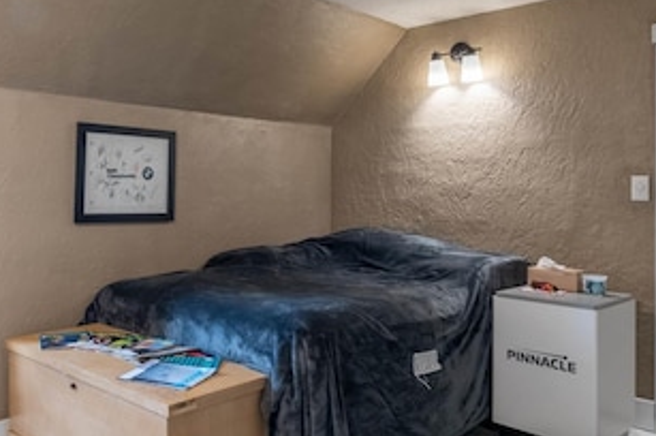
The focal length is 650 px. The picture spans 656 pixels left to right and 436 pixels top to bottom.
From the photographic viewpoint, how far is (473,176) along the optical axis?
394 centimetres

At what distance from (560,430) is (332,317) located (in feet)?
4.14

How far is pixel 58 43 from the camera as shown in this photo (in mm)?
2752

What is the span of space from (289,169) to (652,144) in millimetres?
2048

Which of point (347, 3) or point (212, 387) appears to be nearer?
point (212, 387)

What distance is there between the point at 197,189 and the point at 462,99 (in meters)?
1.66

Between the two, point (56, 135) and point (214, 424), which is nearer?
point (214, 424)

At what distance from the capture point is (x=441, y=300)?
2974mm

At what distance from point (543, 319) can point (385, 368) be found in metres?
0.88

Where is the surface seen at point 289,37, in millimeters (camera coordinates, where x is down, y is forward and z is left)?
(-1013, 3583, 226)

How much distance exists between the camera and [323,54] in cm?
387

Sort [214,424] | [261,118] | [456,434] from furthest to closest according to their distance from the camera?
[261,118]
[456,434]
[214,424]

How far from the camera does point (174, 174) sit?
353 centimetres

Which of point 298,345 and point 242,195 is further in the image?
point 242,195

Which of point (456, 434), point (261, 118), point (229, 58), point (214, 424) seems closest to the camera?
point (214, 424)

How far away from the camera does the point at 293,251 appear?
3.78 m

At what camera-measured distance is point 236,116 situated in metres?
3.93

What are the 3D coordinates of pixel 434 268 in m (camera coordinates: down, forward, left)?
(0.24, 3.38, -0.51)

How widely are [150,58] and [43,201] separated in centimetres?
88

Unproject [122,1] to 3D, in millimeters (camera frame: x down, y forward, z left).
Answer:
(-980, 2785, 929)

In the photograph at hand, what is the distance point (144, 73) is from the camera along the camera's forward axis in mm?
3187

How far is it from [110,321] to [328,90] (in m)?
2.06

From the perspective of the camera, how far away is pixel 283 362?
7.36 ft
